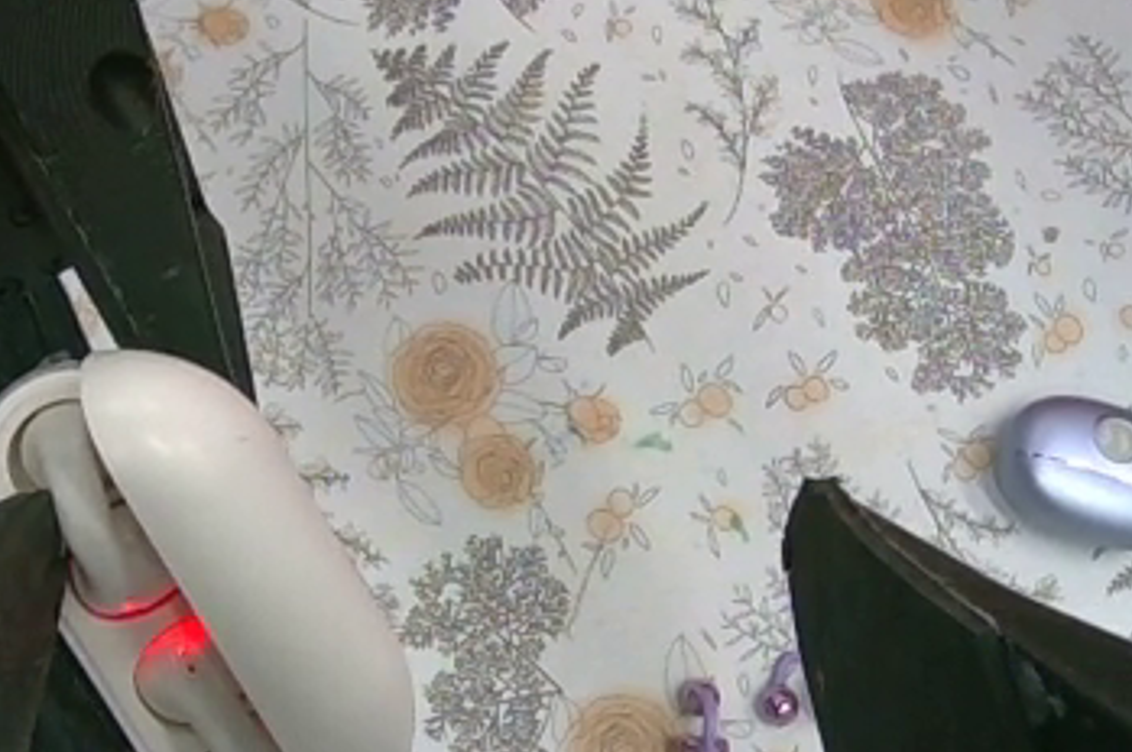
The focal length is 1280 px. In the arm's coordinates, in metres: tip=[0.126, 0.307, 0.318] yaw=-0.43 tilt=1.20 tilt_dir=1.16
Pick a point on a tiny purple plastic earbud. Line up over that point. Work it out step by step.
Tiny purple plastic earbud: at (708, 750)
Going straight down, the gripper lands at: (490, 700)
Gap right in the image ≈ 0.071 m
Gap up in the image ≈ -0.017 m
Image right, in the arm's axes = (cos(yaw), sin(yaw)) = (cos(-0.43), sin(-0.43)) = (0.909, -0.417)
Image up, in the arm's axes = (-sin(yaw), cos(yaw)) = (0.417, 0.909)
Move = gap right × image right + gap up × image up = 0.071 × (0.909, -0.417) + (-0.017) × (0.417, 0.909) = (0.057, -0.045) m
New position = tip + move = (0.126, 0.307) + (0.057, -0.045) = (0.183, 0.262) m
Length of the move = √(0.057² + (-0.045)²) = 0.073 m
Lined up already (within 0.02 m)? 0.073 ≥ 0.02, so no
